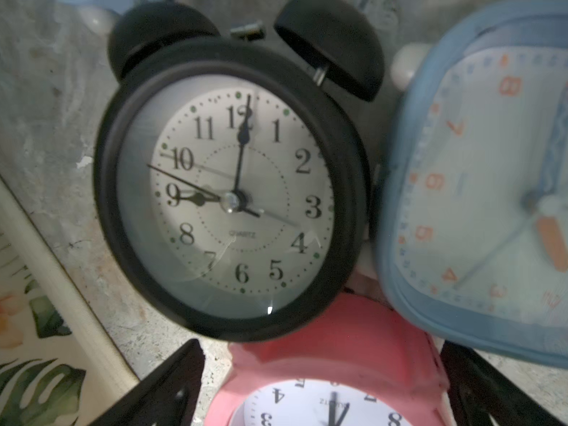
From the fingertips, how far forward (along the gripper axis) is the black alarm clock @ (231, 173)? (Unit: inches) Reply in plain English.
The remaining forward travel before the fingers are even with the black alarm clock @ (231, 173) is 0.3 in.
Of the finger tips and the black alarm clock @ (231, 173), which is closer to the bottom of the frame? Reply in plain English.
The finger tips are nearer the bottom of the frame than the black alarm clock @ (231, 173).
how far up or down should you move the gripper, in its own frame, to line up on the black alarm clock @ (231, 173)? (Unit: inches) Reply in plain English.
The gripper's vertical error to the black alarm clock @ (231, 173), expressed in its own frame, is 2.6 in up.
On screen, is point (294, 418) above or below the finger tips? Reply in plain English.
Point (294, 418) appears below the finger tips in the photo.
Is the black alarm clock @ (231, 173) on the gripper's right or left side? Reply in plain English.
The black alarm clock @ (231, 173) lies to the gripper's left.
